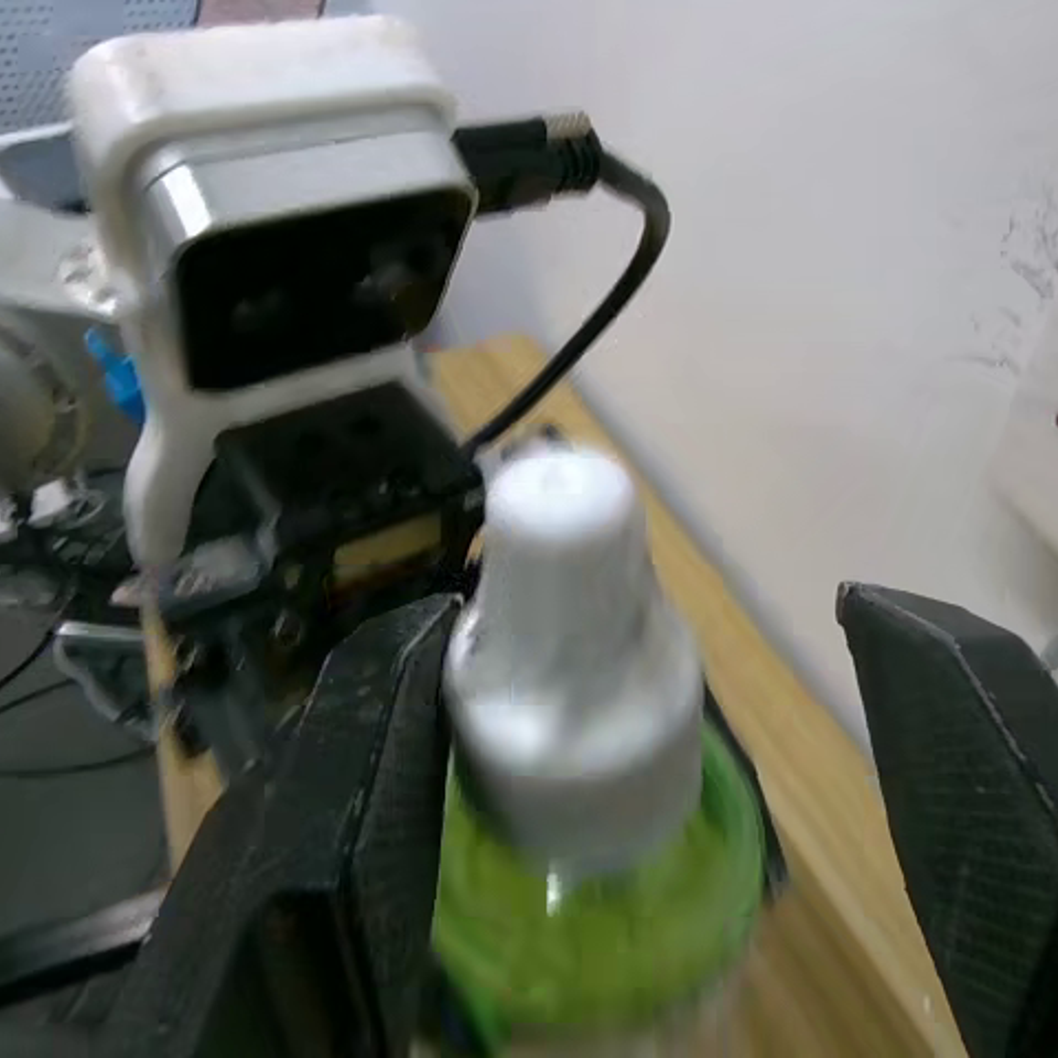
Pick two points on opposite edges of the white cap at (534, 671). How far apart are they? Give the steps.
Real span ≈ 2.5 cm
Edge pixels: (446, 691), (689, 637)
Apparent span = √((689 - 446)² + (691 - 637)²) = 249 px
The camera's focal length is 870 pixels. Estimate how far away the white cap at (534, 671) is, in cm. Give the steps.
Distance from the camera = focal length × real span / apparent span = 870 × 2.5 / 249 = 8.7 cm
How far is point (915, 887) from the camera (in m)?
0.086
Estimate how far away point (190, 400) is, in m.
0.132
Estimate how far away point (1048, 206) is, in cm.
23.2
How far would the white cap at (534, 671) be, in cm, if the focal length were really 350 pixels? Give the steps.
Distance from the camera = focal length × real span / apparent span = 350 × 2.5 / 249 = 3.5 cm
